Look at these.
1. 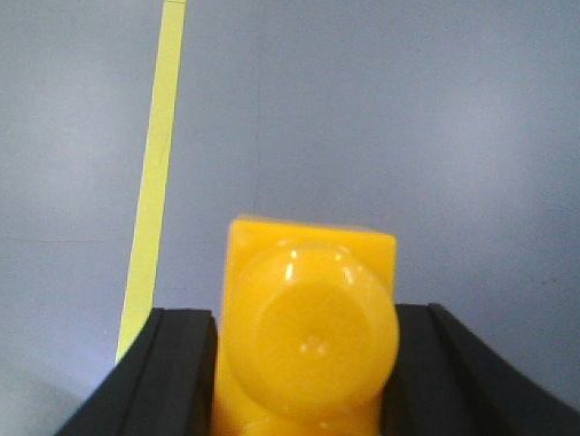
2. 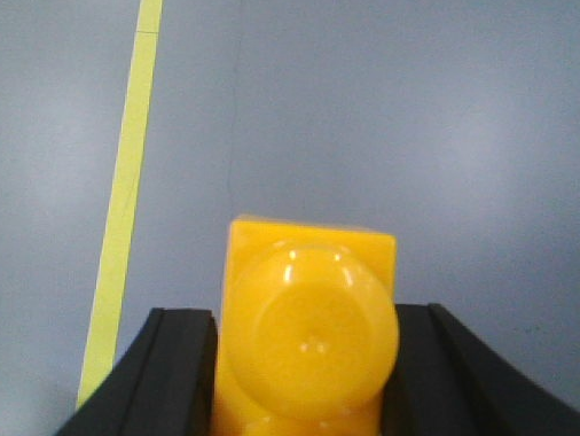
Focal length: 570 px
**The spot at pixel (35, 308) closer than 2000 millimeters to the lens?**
yep

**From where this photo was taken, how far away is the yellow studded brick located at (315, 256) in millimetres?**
around 106 millimeters

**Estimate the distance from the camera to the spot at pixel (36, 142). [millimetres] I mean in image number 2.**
around 1242 millimeters

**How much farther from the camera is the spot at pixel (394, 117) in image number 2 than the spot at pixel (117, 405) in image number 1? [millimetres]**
1212 millimeters

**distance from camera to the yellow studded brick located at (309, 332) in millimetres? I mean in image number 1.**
around 100 millimeters

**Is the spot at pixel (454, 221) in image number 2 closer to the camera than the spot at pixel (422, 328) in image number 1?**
nope

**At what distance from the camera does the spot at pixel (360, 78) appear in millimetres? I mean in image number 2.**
around 1318 millimeters

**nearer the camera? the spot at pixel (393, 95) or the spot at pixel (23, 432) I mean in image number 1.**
the spot at pixel (23, 432)

